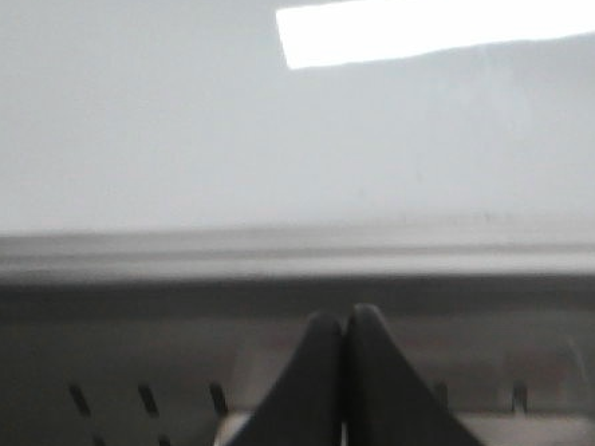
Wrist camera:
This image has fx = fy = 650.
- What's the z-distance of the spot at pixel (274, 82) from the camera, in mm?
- Approximately 261 mm.
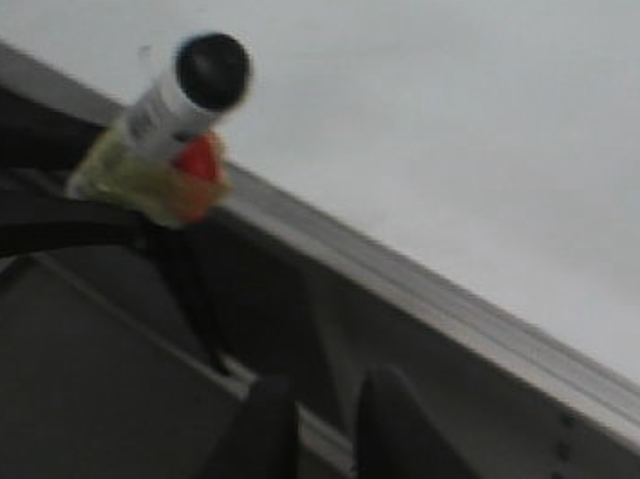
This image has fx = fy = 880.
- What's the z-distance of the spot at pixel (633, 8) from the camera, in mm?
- Approximately 269 mm.
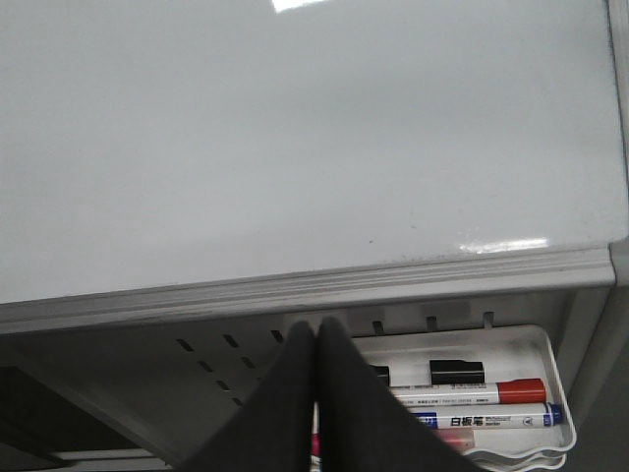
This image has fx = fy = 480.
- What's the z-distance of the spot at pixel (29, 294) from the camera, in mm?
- Approximately 271 mm.
